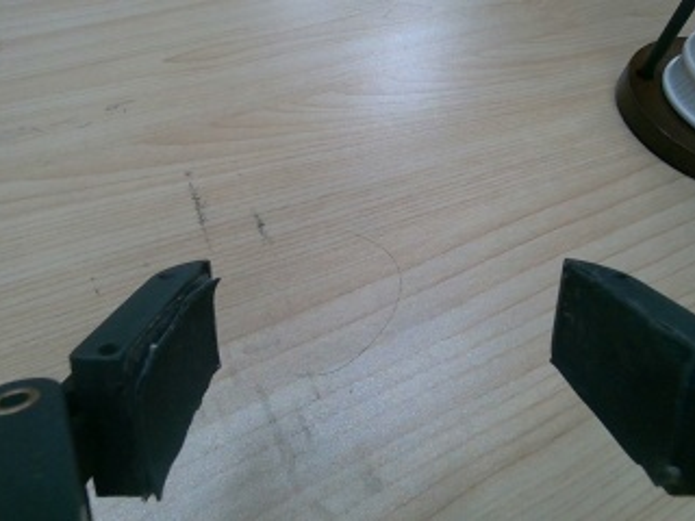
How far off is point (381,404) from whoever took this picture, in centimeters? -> 15.1 cm from the camera.
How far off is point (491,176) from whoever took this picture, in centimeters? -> 20.8 cm from the camera.
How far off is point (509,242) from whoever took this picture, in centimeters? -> 18.9 cm from the camera.
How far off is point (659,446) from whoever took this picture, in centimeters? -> 7.1 cm from the camera.
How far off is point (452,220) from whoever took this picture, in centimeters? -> 19.4 cm from the camera.
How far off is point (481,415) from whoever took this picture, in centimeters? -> 15.1 cm from the camera.
